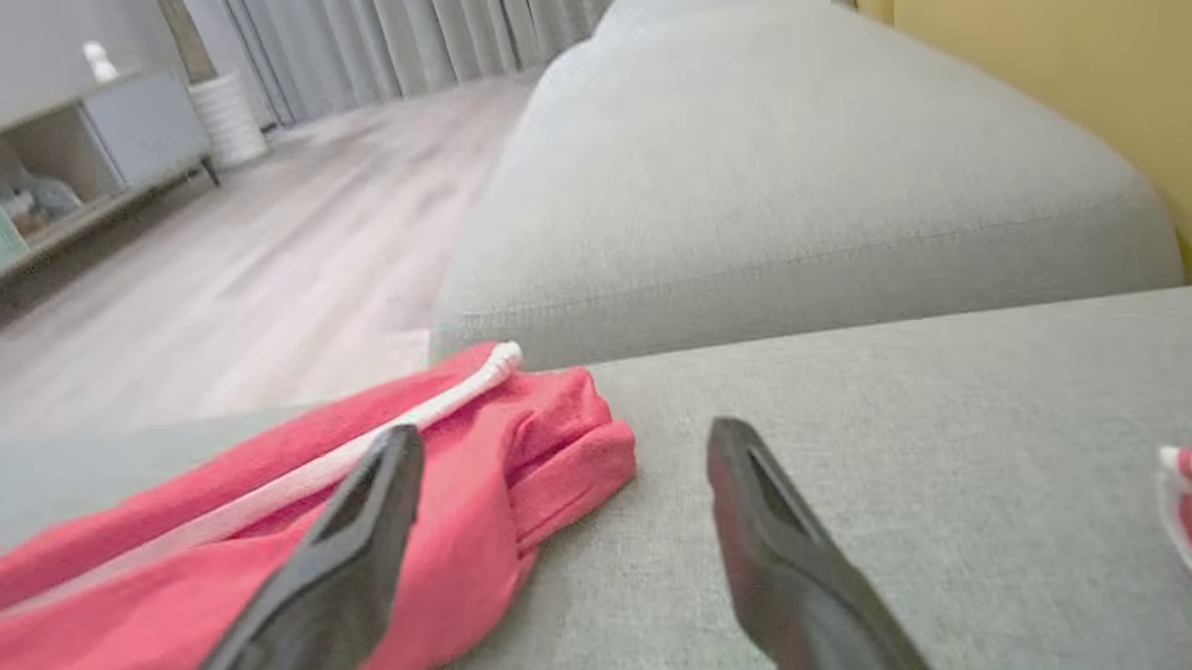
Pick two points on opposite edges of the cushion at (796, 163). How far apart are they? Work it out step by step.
Actual size ~ 51.2 cm
Endpoints: (477, 206), (1077, 127)
Size in pixels = sqrt((1077 - 477)**2 + (206 - 127)**2) = 605 px
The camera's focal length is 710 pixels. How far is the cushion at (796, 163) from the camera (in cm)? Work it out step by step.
Distance = focal length * actual size / size in pixels = 710 * 51.2 / 605 = 60.1 cm
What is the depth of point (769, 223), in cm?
51.9
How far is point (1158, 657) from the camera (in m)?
0.170
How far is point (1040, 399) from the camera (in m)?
0.264
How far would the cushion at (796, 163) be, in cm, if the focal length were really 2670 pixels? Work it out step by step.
Distance = focal length * actual size / size in pixels = 2670 * 51.2 / 605 = 226.0 cm
